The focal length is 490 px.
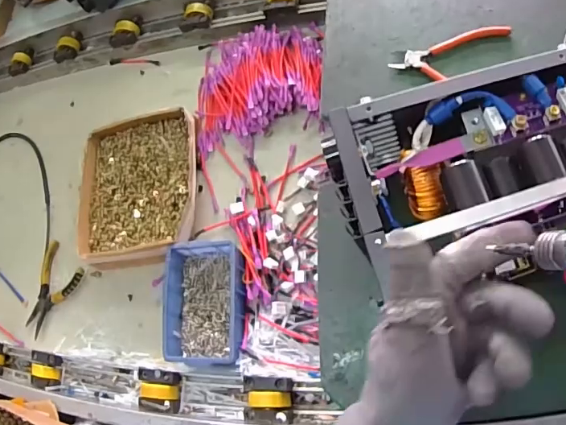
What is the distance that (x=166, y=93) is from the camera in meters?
0.796

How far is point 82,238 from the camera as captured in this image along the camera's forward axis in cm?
69.1

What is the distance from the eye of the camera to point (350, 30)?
0.590m

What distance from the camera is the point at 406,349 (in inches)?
9.28

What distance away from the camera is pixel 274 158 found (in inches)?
26.23

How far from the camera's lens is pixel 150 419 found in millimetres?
524

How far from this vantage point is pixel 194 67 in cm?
84.1

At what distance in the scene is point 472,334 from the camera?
270mm
